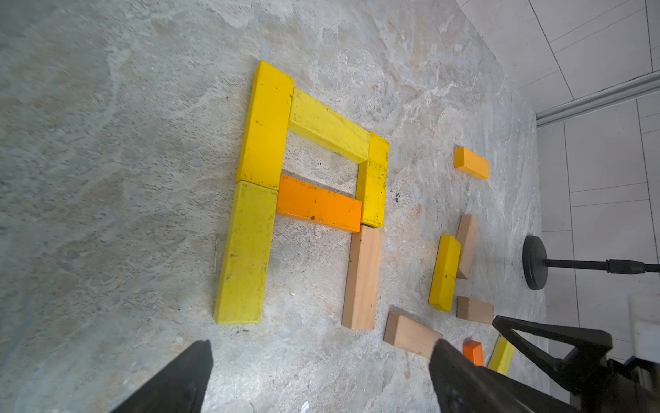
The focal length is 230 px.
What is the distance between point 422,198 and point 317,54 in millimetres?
198

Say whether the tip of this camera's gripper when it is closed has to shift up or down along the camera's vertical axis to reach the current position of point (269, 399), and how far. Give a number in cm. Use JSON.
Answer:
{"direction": "down", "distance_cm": 7.2}

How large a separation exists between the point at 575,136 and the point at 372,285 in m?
0.808

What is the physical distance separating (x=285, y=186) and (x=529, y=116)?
0.752 meters

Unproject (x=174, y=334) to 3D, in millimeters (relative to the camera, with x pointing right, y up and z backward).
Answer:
(-88, -66, -138)

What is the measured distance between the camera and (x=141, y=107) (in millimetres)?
138

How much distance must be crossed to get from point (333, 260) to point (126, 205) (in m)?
0.151

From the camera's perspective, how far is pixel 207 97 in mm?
160

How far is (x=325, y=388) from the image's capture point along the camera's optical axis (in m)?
0.193

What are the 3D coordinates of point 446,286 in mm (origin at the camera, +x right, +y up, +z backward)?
(157, -82, -286)

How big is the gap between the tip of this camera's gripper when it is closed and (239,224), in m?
0.091

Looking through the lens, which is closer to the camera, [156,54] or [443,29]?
[156,54]

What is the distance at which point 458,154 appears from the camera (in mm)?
347

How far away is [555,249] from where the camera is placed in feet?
2.014

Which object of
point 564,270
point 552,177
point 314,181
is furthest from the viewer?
point 552,177

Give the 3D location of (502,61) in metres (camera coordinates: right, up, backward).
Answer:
(0.426, 0.340, -0.538)

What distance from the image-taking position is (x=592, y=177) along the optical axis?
0.589 metres

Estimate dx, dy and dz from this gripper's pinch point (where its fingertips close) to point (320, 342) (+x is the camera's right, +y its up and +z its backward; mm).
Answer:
(0, -49, -99)

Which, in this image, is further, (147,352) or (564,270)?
(564,270)

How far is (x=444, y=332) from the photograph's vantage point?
29.8 cm

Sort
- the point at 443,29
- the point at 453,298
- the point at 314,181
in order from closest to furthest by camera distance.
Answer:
the point at 314,181 → the point at 453,298 → the point at 443,29

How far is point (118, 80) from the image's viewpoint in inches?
5.25

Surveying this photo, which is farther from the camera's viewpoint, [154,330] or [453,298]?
[453,298]

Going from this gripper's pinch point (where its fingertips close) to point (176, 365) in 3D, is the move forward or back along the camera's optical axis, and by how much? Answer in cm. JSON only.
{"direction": "back", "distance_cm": 1.7}

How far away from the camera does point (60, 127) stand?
0.119 meters

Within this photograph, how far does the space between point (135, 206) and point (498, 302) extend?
0.519 metres

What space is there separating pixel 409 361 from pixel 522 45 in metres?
0.653
